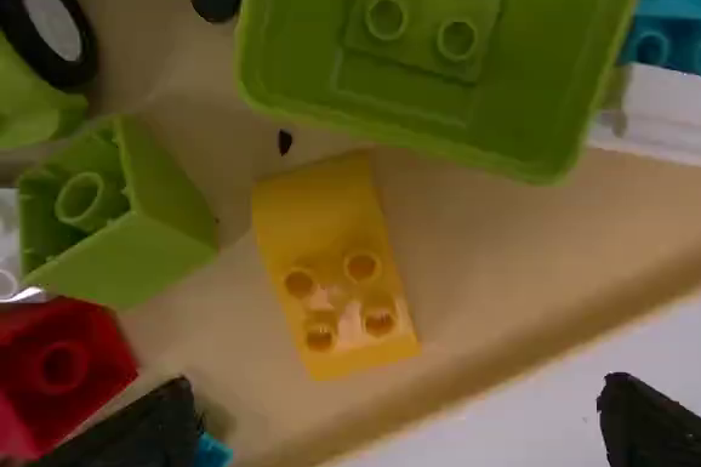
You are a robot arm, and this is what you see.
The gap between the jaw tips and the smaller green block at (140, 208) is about 0.069 m.
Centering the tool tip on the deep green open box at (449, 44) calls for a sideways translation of 0.011 m right.
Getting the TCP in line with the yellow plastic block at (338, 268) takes 0.016 m left and 0.010 m up.
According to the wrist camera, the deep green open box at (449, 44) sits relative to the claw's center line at 0.064 m up.
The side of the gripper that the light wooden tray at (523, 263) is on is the right.
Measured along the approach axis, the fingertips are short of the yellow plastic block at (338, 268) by 0.035 m.
